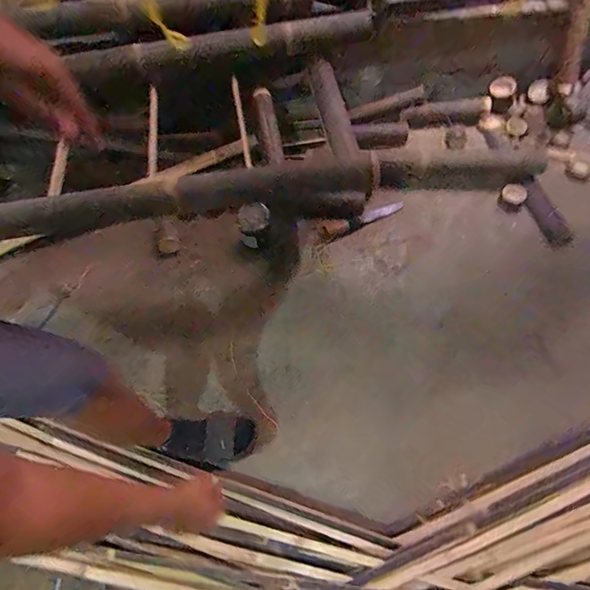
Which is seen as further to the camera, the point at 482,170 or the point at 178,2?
the point at 482,170

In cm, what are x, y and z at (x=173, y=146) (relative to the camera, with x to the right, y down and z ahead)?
(-40.6, -49.9, 133.1)

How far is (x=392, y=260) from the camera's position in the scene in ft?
4.268

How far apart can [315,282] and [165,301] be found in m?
0.494

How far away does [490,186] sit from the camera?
1.391 m

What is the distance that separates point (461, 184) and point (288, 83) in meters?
0.709

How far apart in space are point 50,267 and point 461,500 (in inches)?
51.47

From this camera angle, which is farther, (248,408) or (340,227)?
(340,227)

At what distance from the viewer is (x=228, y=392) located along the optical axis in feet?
3.679

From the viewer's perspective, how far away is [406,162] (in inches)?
58.69

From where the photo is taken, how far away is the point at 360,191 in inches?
51.13

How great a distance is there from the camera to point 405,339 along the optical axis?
1276mm

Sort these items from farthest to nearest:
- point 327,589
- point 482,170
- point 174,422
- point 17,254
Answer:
point 482,170 > point 17,254 > point 174,422 > point 327,589

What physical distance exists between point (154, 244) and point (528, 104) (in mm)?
1516

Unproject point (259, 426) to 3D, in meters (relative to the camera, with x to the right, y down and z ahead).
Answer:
(-0.095, 0.355, 1.073)

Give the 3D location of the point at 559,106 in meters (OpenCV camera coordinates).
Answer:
(1.001, -0.712, 1.500)

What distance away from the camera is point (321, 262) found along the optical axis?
1342 mm

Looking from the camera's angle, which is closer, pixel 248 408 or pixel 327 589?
pixel 327 589

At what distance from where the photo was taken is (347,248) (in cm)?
133.1

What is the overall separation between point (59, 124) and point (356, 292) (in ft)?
3.315

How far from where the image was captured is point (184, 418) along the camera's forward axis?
3.541 ft

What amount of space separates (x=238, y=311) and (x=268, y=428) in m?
0.400

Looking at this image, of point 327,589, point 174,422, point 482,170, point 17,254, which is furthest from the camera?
point 482,170
